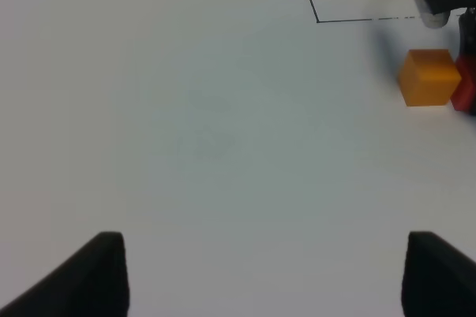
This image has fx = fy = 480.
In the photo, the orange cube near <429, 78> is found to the right of the gripper.
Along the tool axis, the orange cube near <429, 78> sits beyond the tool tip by 33.5 centimeters.
